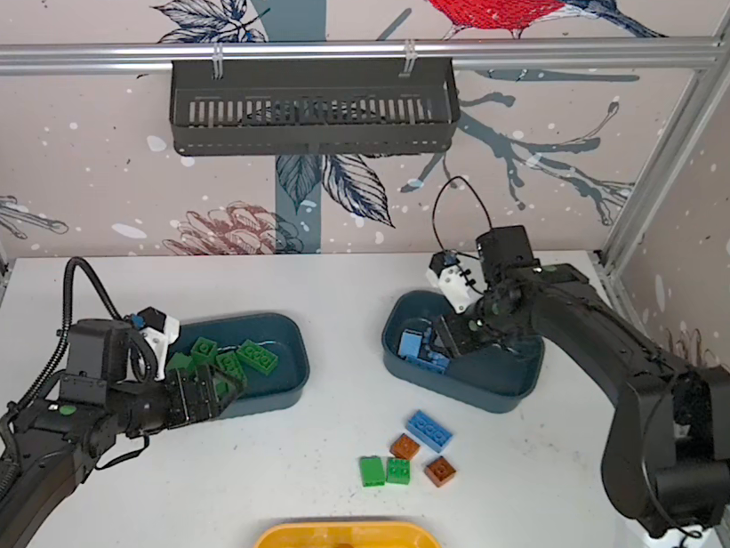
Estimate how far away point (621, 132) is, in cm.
109.6
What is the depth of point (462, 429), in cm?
101.0
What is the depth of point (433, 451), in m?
0.977
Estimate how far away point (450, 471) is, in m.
0.946
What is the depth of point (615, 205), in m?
1.213
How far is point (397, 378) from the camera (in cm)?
106.2
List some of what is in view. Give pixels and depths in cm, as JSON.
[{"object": "long green lego brick", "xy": [253, 352], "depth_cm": 108.6}, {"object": "black hanging wire basket", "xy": [218, 105], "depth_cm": 97.7}, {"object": "brown lego brick", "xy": [438, 471], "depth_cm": 94.6}]
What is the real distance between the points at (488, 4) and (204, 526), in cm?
85.8
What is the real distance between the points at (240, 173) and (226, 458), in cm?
50.3
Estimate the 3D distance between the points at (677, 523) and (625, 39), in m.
0.735
